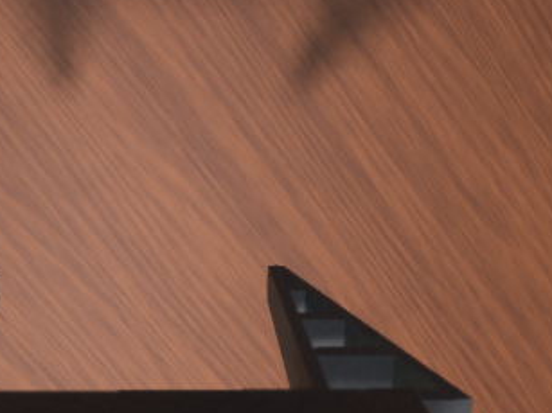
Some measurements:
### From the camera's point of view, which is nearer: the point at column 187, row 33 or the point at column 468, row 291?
The point at column 187, row 33.

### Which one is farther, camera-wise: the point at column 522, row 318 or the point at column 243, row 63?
The point at column 522, row 318.

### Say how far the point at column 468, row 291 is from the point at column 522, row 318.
2.4 cm.

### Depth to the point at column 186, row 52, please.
19.1 cm.

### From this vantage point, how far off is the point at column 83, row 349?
22.8 cm.

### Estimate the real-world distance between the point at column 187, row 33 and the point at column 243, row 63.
2.1 cm.

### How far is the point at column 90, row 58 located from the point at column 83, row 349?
10.9 cm.

